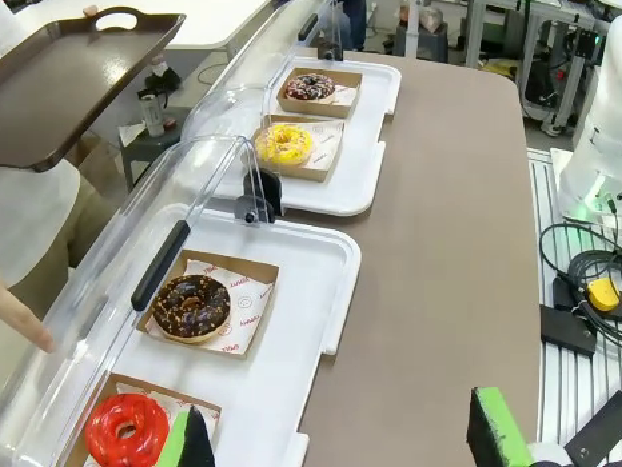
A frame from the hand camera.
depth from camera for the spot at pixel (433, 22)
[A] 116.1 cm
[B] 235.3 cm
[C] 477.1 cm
B
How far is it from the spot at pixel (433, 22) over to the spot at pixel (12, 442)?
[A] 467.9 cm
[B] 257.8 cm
B
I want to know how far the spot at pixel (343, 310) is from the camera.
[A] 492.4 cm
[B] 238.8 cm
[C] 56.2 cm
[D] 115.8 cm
C
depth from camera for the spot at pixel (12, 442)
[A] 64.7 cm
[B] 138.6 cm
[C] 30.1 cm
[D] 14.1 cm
C
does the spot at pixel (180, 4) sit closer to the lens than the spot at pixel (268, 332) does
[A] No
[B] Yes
A
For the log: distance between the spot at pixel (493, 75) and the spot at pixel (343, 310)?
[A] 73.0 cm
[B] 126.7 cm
A
